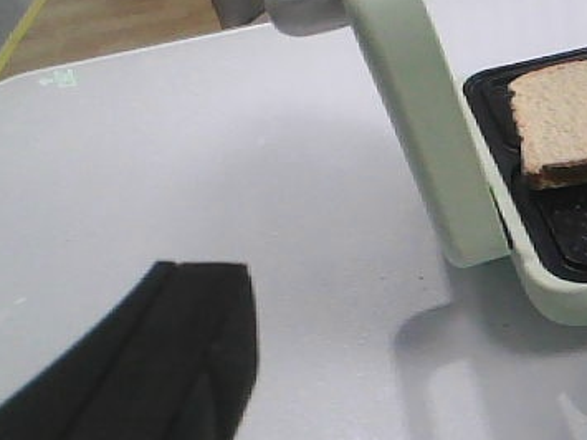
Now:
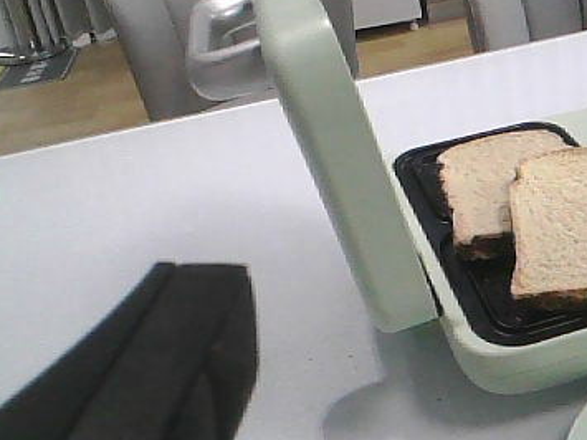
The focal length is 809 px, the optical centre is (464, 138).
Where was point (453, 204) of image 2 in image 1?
[524, 133]
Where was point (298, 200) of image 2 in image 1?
[367, 116]
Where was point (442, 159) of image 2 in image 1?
[513, 87]
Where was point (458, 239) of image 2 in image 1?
[527, 168]
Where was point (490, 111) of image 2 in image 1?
[559, 27]
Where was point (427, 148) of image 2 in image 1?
[497, 70]
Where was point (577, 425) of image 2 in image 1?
out of view
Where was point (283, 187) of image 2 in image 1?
[352, 101]
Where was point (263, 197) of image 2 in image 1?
[333, 111]
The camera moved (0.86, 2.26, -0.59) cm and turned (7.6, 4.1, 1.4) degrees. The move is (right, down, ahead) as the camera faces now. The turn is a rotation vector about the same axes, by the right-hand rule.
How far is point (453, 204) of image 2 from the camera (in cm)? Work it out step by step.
Match in image 1: (524, 133)
Lens distortion: small
With the camera's turn undone = (524, 133) rotated by (-7.6, -4.1, -1.4) degrees = (467, 240)
Disparity in y = 240 - 204 = 36 px
Pixels from centre = 240 - 138 = 102 px
Depth = (focal length * move down - pixels from centre * move ahead) / disparity = (809 * 2.26 - 102 * (-0.59)) / 36 = (1828.34 - (-60.18)) / 36 = 1888.52 / 36 = 52.5 cm
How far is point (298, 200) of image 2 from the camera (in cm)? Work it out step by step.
Match in image 1: (367, 116)
Lens distortion: small
With the camera's turn undone = (367, 116) rotated by (-7.6, -4.1, -1.4) degrees = (308, 227)
Disparity in y = 227 - 200 = 27 px
Pixels from centre = 227 - 138 = 89 px
Depth = (focal length * move down - pixels from centre * move ahead) / disparity = (809 * 2.26 - 89 * (-0.59)) / 27 = (1828.34 - (-52.51)) / 27 = 1880.85 / 27 = 69.7 cm
